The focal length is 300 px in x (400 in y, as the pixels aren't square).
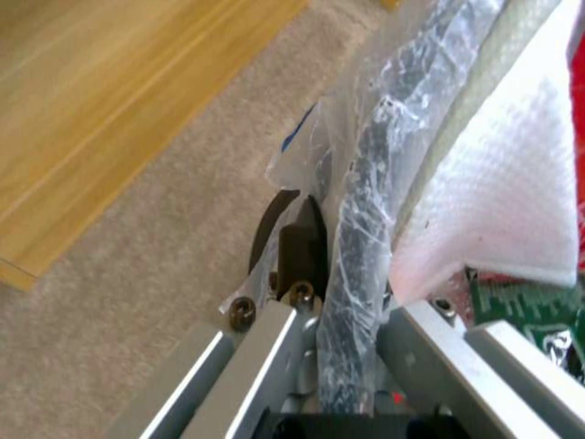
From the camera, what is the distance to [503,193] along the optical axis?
0.126 m

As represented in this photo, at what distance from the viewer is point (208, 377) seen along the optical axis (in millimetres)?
79

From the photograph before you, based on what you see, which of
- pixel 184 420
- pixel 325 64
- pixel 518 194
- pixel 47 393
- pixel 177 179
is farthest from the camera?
pixel 325 64

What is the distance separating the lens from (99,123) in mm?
328

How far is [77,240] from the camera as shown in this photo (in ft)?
1.229

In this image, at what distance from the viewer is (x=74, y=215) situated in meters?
0.348

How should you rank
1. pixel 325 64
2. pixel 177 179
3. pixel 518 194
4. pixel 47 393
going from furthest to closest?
pixel 325 64
pixel 177 179
pixel 47 393
pixel 518 194

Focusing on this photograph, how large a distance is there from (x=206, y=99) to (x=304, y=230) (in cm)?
37.5

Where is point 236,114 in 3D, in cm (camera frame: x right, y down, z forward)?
(-8.5, -12.3, 46.0)

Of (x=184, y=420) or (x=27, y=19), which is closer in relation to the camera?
(x=184, y=420)

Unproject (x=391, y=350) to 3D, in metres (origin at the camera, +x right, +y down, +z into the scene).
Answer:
(0.034, 0.033, 0.100)

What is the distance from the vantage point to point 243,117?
0.460 metres

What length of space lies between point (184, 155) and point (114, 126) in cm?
10.2

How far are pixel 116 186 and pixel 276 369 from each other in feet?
1.251

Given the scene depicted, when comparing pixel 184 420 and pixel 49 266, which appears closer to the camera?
pixel 184 420

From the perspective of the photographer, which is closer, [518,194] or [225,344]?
[225,344]

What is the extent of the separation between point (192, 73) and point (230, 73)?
78 mm

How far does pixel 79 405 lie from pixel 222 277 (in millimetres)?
183

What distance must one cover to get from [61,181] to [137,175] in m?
0.100

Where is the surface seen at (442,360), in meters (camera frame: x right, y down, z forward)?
(0.039, 0.027, 0.077)

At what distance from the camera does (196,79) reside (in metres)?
0.414

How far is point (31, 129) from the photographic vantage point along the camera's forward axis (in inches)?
12.43

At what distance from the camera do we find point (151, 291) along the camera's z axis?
0.365 meters
